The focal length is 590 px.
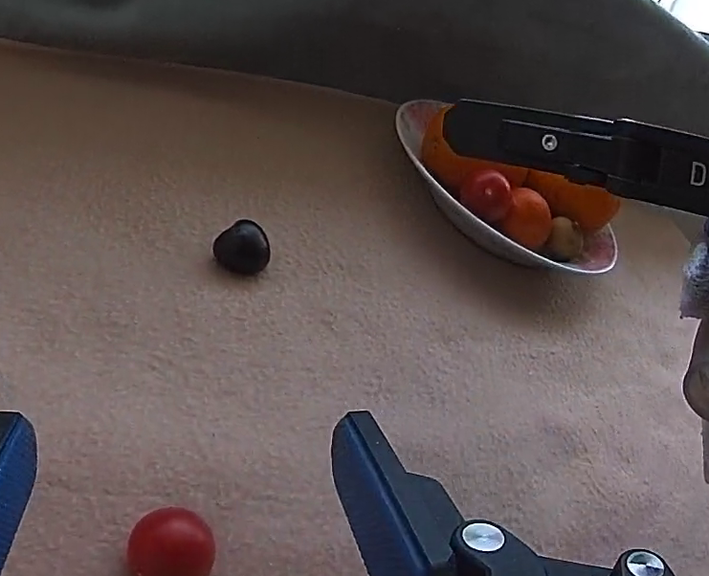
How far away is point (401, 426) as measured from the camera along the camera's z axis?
0.228 meters

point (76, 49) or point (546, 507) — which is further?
point (76, 49)

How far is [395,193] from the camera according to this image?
356 millimetres

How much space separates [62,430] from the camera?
0.162 meters

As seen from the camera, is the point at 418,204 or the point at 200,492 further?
the point at 418,204

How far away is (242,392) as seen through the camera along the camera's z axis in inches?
8.17

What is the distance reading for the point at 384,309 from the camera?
277 mm

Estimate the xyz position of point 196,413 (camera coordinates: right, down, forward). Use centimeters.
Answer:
(-5.2, 4.3, 19.2)

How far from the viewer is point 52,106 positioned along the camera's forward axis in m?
0.278

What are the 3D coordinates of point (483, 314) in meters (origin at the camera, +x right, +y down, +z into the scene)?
(0.070, 0.014, 0.309)

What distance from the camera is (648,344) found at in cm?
37.0

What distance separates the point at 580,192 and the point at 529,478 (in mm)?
197

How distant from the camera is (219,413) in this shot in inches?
7.72

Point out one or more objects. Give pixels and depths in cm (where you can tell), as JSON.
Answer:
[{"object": "plate", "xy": [415, 132]}, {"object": "dark fruit", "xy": [243, 245], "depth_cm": 24.6}, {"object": "small red tomato", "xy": [169, 546], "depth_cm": 13.7}]

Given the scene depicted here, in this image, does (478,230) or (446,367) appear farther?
(478,230)

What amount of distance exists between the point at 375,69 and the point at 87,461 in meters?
0.325

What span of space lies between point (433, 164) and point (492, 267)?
0.231 feet

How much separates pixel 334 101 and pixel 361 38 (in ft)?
0.167
